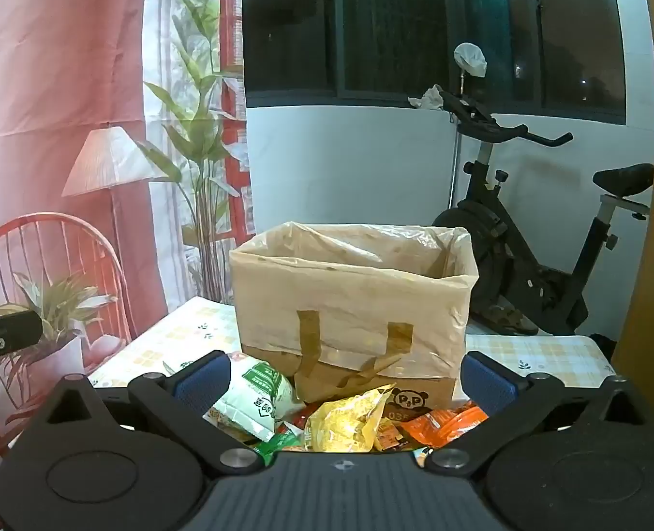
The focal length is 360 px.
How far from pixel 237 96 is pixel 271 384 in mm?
831

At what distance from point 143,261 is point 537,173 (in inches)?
59.91

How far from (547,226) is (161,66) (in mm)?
1528

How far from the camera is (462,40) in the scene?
1629 millimetres

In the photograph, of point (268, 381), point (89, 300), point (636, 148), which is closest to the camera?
point (268, 381)

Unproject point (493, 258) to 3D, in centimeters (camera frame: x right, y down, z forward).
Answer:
(68.4, -2.9, 137.9)

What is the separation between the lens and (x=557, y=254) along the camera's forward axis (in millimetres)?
1319

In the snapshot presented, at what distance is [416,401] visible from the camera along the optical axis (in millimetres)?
421

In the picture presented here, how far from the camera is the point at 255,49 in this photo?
52.22 inches

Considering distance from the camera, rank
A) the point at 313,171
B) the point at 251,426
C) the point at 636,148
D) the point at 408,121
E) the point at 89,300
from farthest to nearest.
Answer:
the point at 408,121, the point at 313,171, the point at 636,148, the point at 89,300, the point at 251,426

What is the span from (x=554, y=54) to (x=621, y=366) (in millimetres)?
1379

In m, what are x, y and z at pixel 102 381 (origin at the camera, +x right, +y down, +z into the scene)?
(-0.398, 0.204, 0.524)

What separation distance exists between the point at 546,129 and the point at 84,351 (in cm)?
173.7

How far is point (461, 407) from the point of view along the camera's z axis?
1.294ft

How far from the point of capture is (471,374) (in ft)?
0.36

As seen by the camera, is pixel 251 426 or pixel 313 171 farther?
pixel 313 171

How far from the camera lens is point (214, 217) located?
0.93 metres

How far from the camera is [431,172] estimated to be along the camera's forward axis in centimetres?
171.4

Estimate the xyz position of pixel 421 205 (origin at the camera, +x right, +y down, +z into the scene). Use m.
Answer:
(0.469, -0.298, 1.737)

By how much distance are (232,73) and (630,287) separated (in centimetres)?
155.7

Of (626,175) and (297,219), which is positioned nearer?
(626,175)

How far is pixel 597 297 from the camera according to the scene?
1.16 metres

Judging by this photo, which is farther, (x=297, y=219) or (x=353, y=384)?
(x=297, y=219)
